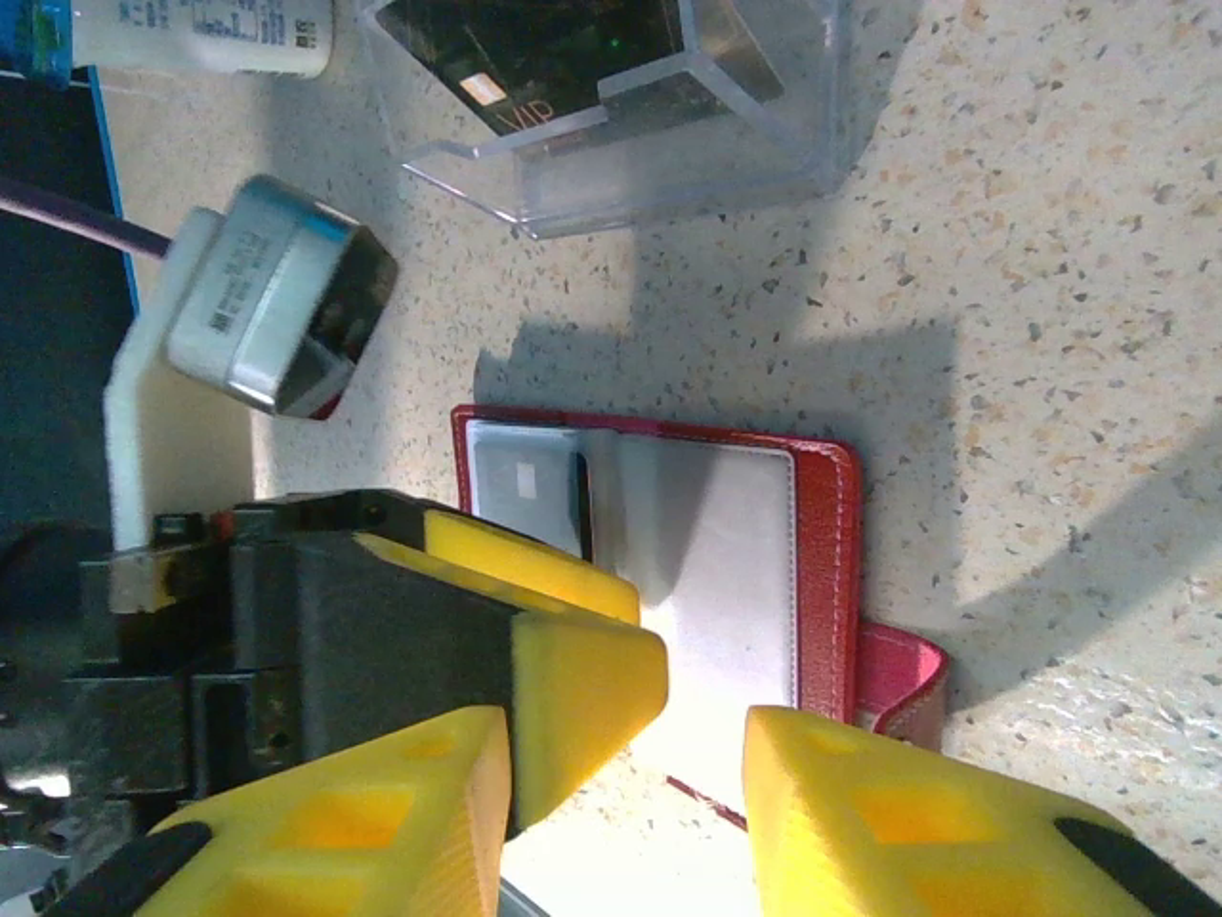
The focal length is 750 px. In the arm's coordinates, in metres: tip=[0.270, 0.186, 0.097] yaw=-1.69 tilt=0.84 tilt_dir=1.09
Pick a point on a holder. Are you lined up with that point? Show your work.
Holder: at (825, 554)
Going straight down, the gripper lands at: (937, 574)
Error right in the image ≈ -0.022 m
Error up in the image ≈ 0.001 m
Image right, in the arm's axes = (cos(yaw), sin(yaw)) = (cos(-1.69), sin(-1.69)) = (-0.119, -0.993)
Image up, in the arm's axes = (-sin(yaw), cos(yaw)) = (0.993, -0.119)
Move = error right × image right + error up × image up = -0.022 × (-0.119, -0.993) + 0.001 × (0.993, -0.119) = (0.004, 0.022) m
New position = tip + move = (0.270, 0.186) + (0.004, 0.022) = (0.274, 0.208) m
Distance to move = √(0.004² + 0.022²) = 0.022 m
Lined up (within 0.02 m)? 0.022 ≥ 0.02, so no
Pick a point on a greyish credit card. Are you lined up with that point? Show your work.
Greyish credit card: at (524, 490)
Going straight down, the gripper lands at: (937, 574)
Error right in the image ≈ -0.122 m
Error up in the image ≈ 0.001 m
Image right, in the arm's axes = (cos(yaw), sin(yaw)) = (cos(-1.69), sin(-1.69)) = (-0.119, -0.993)
Image up, in the arm's axes = (-sin(yaw), cos(yaw)) = (0.993, -0.119)
Move = error right × image right + error up × image up = -0.122 × (-0.119, -0.993) + 0.001 × (0.993, -0.119) = (0.016, 0.121) m
New position = tip + move = (0.270, 0.186) + (0.016, 0.121) = (0.286, 0.307) m
Distance to move = √(0.016² + 0.121²) = 0.122 m
Lined up (within 0.02 m)? 0.122 ≥ 0.02, so no
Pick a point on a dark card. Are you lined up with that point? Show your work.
Dark card: at (545, 67)
Going straight down, the gripper lands at: (937, 574)
Error right in the image ≈ -0.086 m
Error up in the image ≈ 0.110 m
Image right, in the arm's axes = (cos(yaw), sin(yaw)) = (cos(-1.69), sin(-1.69)) = (-0.119, -0.993)
Image up, in the arm's axes = (-sin(yaw), cos(yaw)) = (0.993, -0.119)
Move = error right × image right + error up × image up = -0.086 × (-0.119, -0.993) + 0.110 × (0.993, -0.119) = (0.119, 0.072) m
New position = tip + move = (0.270, 0.186) + (0.119, 0.072) = (0.389, 0.258) m
Distance to move = √(0.119² + 0.072²) = 0.139 m
Lined up (within 0.02 m)? 0.139 ≥ 0.02, so no
